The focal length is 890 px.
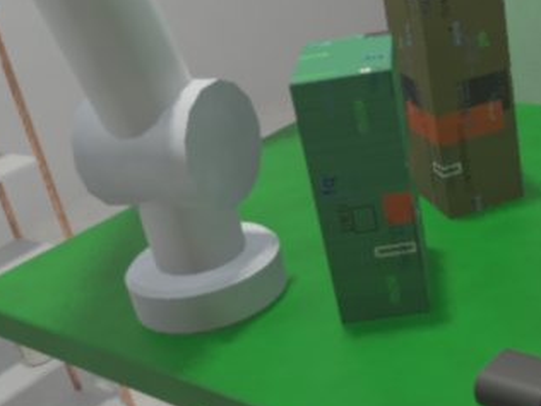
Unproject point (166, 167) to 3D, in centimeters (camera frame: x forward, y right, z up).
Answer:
(55.8, -6.2, 2.1)

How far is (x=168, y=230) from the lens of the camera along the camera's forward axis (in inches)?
23.47

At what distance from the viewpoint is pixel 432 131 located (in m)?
0.660

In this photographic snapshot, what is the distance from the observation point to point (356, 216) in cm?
53.9

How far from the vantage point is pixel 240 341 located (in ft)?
1.904

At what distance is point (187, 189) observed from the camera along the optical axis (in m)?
0.561

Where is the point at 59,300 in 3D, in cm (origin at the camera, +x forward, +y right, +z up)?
(70.0, -15.8, -7.5)

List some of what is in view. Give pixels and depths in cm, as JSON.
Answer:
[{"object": "box", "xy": [454, 65], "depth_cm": 63.7}, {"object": "plug", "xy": [531, 388], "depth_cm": 42.8}]

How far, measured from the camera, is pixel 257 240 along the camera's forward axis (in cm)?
63.4

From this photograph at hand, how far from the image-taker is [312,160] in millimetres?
528

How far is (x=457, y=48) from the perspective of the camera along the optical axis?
633mm
